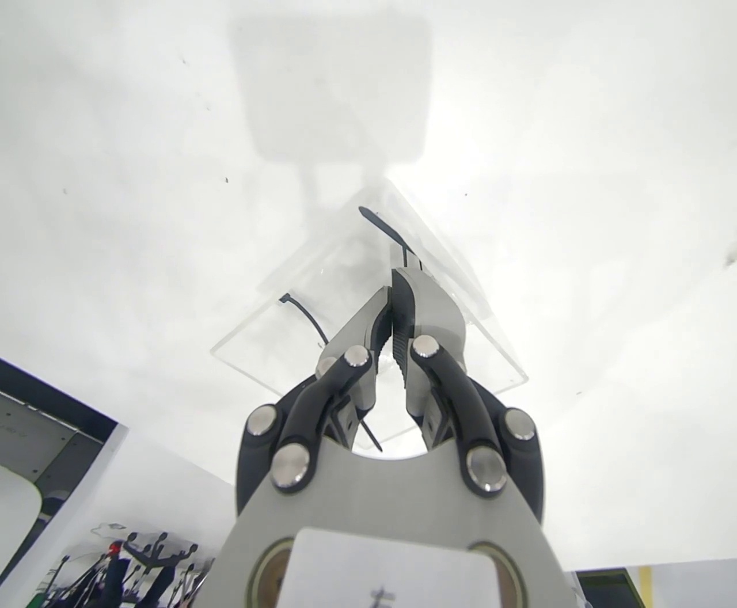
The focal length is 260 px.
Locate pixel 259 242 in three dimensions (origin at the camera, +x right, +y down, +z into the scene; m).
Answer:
(-0.063, -0.020, 0.123)

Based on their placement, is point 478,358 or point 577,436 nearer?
point 478,358

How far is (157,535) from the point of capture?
2.268 m

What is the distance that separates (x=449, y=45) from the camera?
0.278ft

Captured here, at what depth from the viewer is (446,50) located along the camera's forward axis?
0.085 metres

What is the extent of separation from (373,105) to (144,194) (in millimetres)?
107

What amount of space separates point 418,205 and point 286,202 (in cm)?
5.8

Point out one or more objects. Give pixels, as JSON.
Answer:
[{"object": "clear plastic plate", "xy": [270, 339]}, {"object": "black zip tie", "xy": [380, 227]}]

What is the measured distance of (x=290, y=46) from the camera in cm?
8.6

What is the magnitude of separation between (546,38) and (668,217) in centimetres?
9.0

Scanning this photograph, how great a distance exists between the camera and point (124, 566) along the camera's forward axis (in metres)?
2.145

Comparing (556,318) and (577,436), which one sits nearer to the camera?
(556,318)

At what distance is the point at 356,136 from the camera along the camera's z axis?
0.099m

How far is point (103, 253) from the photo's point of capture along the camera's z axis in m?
0.128

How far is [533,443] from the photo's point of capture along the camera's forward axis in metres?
0.066

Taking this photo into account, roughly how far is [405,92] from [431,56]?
0.013 metres

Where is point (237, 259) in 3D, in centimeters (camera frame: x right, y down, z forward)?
(-7.6, -1.2, 12.8)

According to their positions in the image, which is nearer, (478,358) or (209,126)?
(209,126)
